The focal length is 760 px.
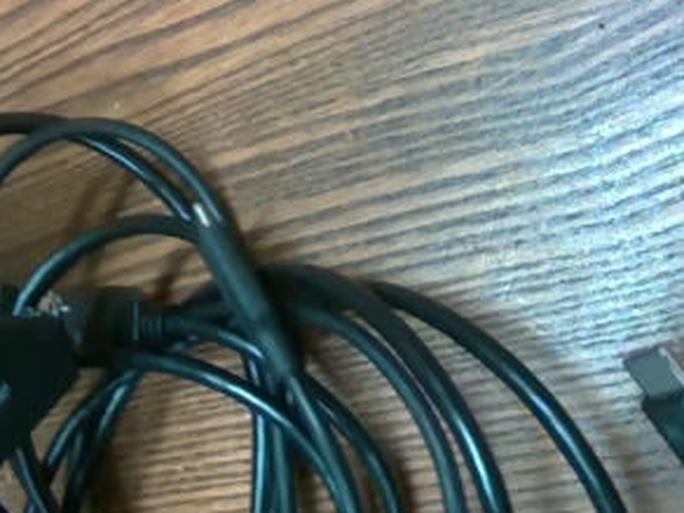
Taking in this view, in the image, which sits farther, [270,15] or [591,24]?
[270,15]

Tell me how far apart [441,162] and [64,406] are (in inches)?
4.62

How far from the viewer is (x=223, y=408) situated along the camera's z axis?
0.585 feet

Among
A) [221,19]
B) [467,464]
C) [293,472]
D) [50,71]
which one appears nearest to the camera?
[467,464]

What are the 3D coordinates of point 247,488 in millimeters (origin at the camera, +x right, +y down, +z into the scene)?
(-22, 54, 174)

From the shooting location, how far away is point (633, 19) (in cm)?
14.4

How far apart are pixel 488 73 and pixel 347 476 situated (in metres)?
0.086

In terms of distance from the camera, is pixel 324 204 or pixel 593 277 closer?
pixel 593 277

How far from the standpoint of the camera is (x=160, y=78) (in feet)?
0.630

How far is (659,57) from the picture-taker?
0.142 meters

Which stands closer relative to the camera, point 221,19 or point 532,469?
point 532,469

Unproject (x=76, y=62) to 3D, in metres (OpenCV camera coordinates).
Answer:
(-0.070, -0.051, 0.205)

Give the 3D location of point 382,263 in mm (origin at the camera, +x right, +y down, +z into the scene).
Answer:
(9, 2, 163)

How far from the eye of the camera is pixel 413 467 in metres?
0.157

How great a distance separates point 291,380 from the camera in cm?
15.7

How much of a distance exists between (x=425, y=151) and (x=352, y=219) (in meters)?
0.021

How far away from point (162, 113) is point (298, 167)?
42 mm

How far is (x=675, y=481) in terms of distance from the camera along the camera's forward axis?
13.5 cm

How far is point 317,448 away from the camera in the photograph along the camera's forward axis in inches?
6.12

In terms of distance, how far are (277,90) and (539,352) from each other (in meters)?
0.083

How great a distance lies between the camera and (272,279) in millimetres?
168

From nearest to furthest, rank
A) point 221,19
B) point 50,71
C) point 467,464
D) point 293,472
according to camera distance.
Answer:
point 467,464 → point 293,472 → point 221,19 → point 50,71
